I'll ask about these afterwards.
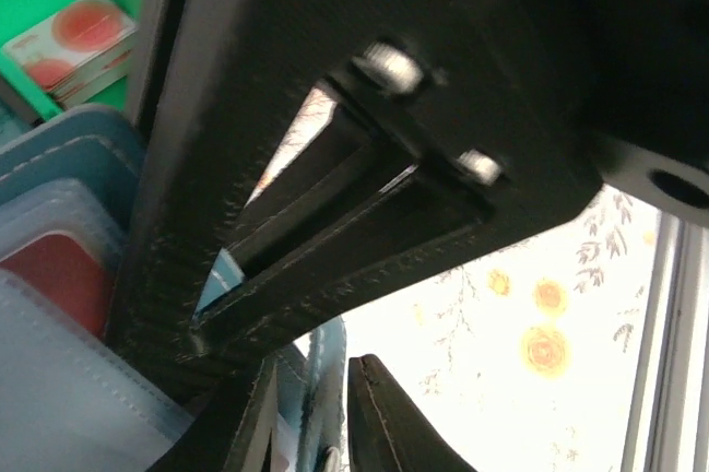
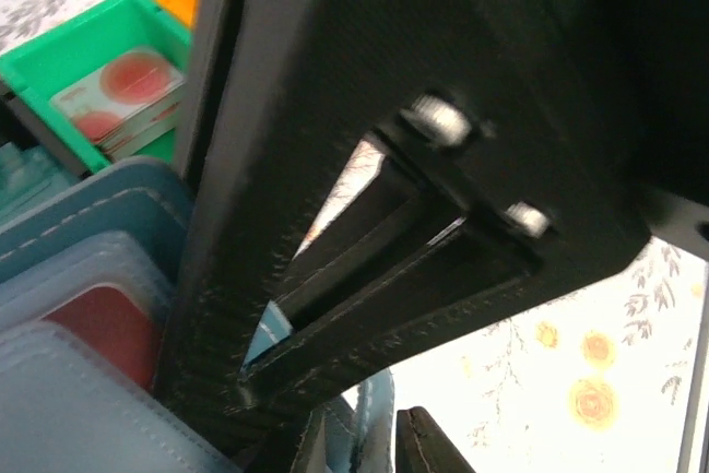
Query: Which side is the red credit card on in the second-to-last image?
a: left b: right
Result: a
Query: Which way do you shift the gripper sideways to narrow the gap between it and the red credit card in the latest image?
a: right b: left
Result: b
